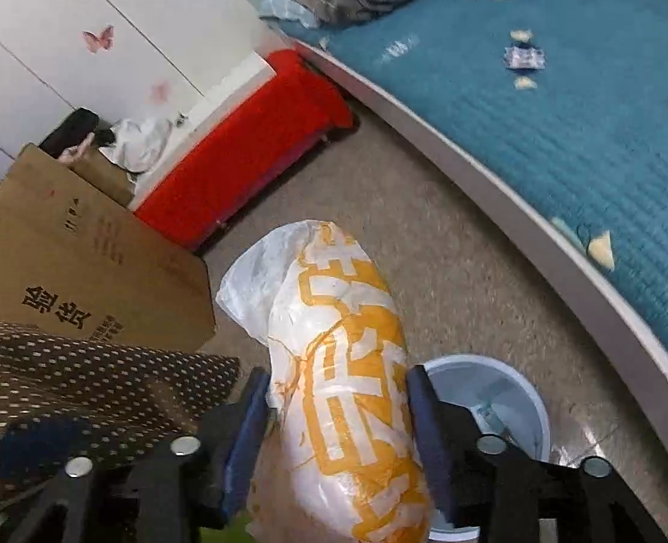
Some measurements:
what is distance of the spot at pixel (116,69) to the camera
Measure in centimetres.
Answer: The spot at pixel (116,69) sits about 107.2 cm away.
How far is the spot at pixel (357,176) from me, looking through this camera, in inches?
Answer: Depth: 44.9 in.
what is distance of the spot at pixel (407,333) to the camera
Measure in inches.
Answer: 31.7 in, roughly.
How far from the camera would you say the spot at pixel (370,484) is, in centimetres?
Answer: Close to 7.8 cm.
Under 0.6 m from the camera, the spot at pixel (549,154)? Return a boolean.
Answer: True
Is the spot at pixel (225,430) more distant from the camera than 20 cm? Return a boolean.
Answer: False
